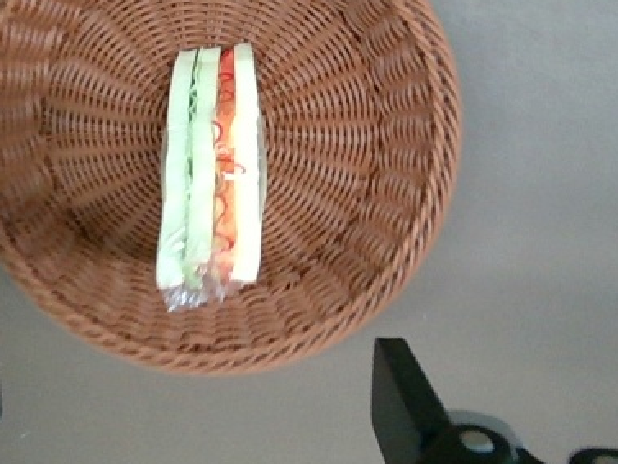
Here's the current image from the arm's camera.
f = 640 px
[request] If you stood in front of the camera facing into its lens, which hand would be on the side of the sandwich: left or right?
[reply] right
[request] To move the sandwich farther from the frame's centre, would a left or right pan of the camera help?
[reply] right
